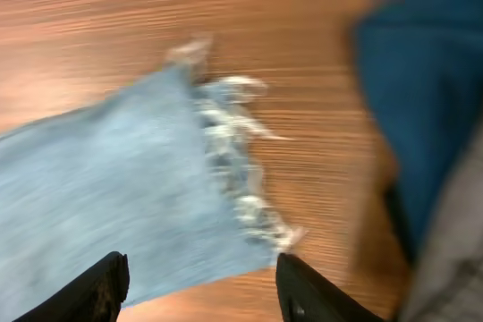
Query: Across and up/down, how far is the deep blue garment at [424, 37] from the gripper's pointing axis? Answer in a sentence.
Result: It's 117 millimetres right and 67 millimetres up.
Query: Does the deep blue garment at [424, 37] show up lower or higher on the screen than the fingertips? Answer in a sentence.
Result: In the picture, the deep blue garment at [424, 37] appears higher than the fingertips.
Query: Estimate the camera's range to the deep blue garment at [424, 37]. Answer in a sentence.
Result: Its depth is about 152 millimetres.
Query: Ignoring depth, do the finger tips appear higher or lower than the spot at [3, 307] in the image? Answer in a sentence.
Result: In the image, the finger tips appear higher than the spot at [3, 307].
